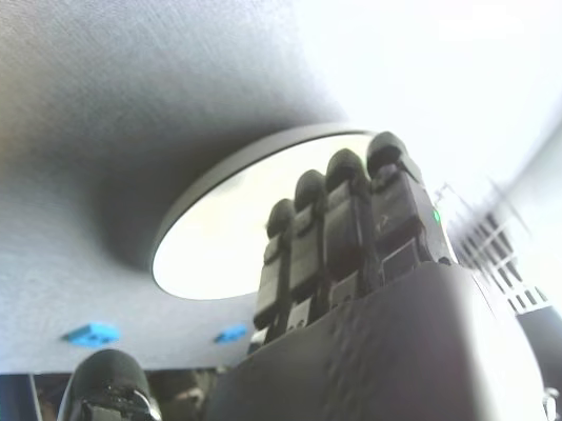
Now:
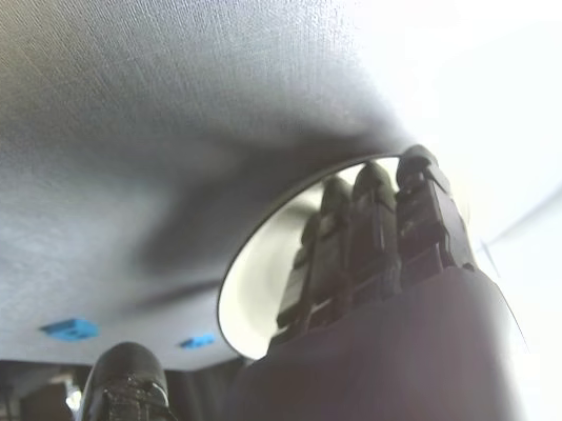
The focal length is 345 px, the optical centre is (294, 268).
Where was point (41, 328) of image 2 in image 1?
[62, 337]
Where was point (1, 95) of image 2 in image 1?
out of view
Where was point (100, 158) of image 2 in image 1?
[14, 155]
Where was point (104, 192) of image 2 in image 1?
[39, 189]
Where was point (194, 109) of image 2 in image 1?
[76, 86]
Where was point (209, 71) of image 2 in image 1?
[68, 41]
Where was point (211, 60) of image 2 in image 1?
[62, 30]
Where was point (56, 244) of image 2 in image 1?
[25, 250]
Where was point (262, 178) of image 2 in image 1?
[193, 146]
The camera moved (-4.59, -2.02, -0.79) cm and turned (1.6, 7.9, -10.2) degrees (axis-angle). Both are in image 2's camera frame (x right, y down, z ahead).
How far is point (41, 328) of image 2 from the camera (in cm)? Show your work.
Same point in image 1: (62, 337)
Lens distortion: small
Corrected for the turn = (62, 337) rotated by (-1.6, -7.9, 10.2) degrees = (-27, 304)
Disparity in x = -27 - 41 = -68 px
Pixels from centre = -27 - 294 = -321 px
Depth = (focal length · move right - pixels from centre · move ahead) / disparity = (345 · (-4.59) - (-321) · (-0.79)) / (-68) = (-1583.55 - 253.59) / (-68) = -1837.14 / (-68) = 27.0 cm
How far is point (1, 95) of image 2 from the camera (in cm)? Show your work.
Same point in image 1: out of view, so can't triangulate
Depth ≈ 9.2 cm
